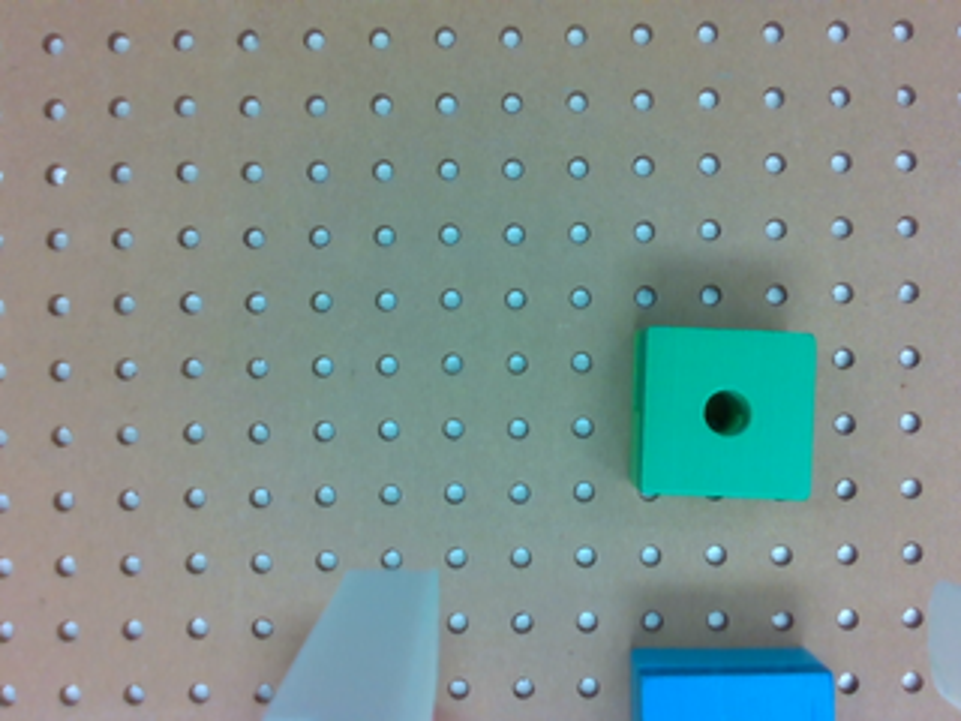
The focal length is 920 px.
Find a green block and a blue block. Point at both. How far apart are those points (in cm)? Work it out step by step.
Green block: pixel (725, 413), depth ≈ 35.2 cm
Blue block: pixel (731, 686), depth ≈ 33.0 cm
Offset across the image ≈ 9.6 cm
Depth offset = 35.2 - 33.0 = 2.2 cm
Straight-line distance = √(offset across the image² + depth offset²) = √(9.6² + 2.2²) = 9.8 cm
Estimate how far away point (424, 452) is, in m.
0.360
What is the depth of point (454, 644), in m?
0.361
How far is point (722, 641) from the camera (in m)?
0.361
